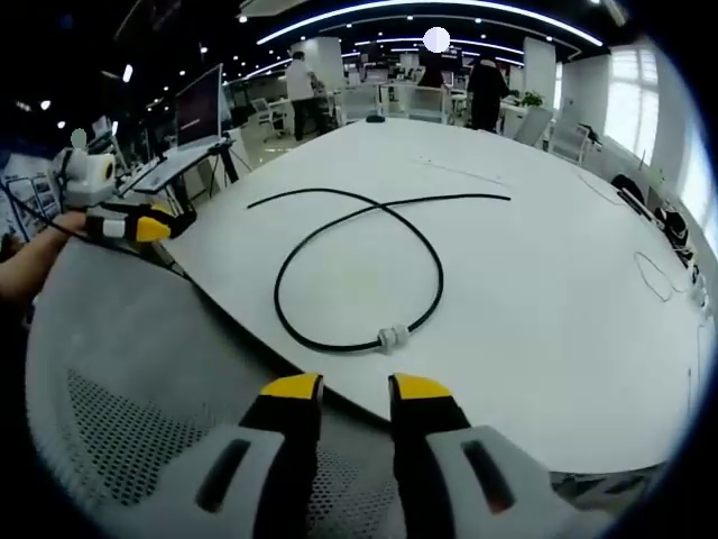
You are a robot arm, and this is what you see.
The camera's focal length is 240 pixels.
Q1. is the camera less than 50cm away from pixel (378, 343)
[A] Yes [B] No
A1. [A] Yes

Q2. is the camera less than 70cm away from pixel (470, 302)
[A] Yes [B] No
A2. [A] Yes

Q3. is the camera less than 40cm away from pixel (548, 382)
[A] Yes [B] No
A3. [A] Yes

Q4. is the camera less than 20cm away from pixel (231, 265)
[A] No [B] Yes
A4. [A] No

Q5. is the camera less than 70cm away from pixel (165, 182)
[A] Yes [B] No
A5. [A] Yes

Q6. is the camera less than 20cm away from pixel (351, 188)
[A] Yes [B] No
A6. [B] No

